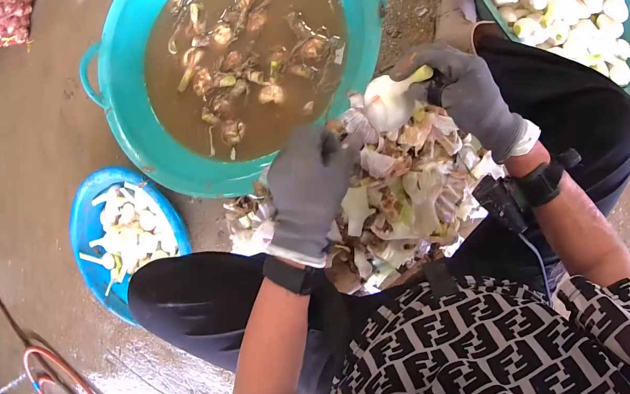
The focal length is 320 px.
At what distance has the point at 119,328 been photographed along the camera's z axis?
0.852m

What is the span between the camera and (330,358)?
0.369m

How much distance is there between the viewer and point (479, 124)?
0.250m

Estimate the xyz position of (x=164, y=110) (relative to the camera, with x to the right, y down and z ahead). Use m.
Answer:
(-0.316, -0.171, 0.605)

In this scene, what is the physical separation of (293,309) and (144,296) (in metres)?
0.214

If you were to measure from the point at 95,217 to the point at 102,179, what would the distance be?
0.148 m

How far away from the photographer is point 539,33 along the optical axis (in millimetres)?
389

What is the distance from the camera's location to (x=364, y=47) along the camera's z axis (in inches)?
17.96

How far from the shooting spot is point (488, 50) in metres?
0.418

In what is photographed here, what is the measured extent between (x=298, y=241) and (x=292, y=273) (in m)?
0.032

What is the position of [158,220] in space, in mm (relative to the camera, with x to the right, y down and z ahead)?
(-360, 63, 684)

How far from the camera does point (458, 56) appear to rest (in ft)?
0.808

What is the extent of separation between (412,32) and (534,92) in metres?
0.349

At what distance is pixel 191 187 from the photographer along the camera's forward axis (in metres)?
0.526

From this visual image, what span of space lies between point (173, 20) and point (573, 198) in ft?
2.503

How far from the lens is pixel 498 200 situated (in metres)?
0.289

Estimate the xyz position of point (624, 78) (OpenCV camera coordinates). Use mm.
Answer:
(627, -216, 392)

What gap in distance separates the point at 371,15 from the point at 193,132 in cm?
39.2
